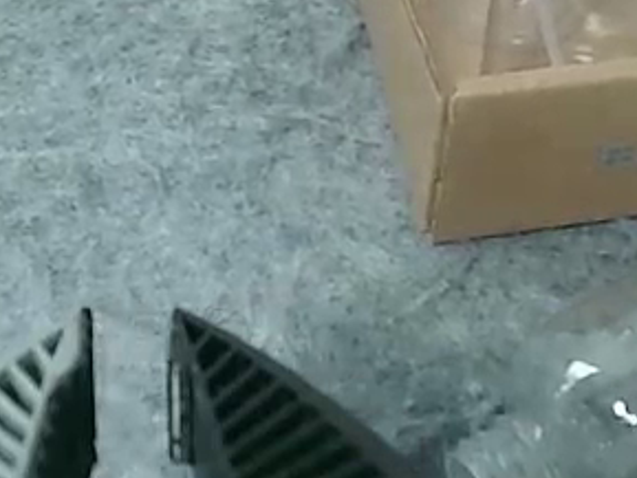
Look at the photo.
Guess how far point (281, 395) is from the lens. Use cm. Digits only. -> 11.4
Measure how far point (598, 106) and point (516, 324) are from each other. Use cm. Digits only. -> 5.4
Guess how far point (598, 106) is from the lens. Use cm. Digits only. -> 20.7
How much distance separates the camera from point (605, 203)? Use cm. Digits only. -> 23.7
